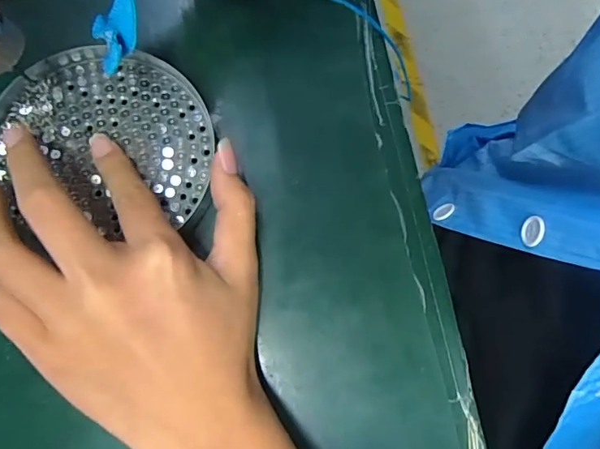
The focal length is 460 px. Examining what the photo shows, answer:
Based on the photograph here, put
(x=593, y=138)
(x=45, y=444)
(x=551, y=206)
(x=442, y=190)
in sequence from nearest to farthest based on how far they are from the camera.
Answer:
(x=45, y=444) < (x=593, y=138) < (x=551, y=206) < (x=442, y=190)

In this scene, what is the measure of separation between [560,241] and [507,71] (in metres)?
0.969

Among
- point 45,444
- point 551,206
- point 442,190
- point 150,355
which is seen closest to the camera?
point 150,355

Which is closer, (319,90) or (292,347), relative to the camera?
(292,347)

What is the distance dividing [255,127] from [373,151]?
0.224 ft

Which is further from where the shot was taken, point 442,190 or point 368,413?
point 442,190

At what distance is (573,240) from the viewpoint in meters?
0.267

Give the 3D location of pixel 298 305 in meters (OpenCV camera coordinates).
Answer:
(-0.001, 0.043, 0.240)

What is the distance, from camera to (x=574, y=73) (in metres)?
0.267

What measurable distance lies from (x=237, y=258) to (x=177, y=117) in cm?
8.7

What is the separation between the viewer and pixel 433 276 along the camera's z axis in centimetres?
24.7

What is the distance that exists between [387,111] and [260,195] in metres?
0.088

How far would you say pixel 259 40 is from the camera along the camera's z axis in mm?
274

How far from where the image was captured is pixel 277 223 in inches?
9.64

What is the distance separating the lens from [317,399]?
0.233 m

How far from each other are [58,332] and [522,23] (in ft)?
3.979

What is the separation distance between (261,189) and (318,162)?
0.117 feet

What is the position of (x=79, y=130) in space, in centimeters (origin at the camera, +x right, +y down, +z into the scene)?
(-11.6, -4.9, 24.0)

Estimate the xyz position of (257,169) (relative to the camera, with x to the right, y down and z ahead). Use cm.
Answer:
(-2.3, -3.0, 25.0)

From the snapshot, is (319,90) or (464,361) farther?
(319,90)

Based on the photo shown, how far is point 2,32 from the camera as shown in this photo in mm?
179

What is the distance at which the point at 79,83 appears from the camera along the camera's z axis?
245 millimetres

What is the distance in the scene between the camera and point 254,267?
0.725ft
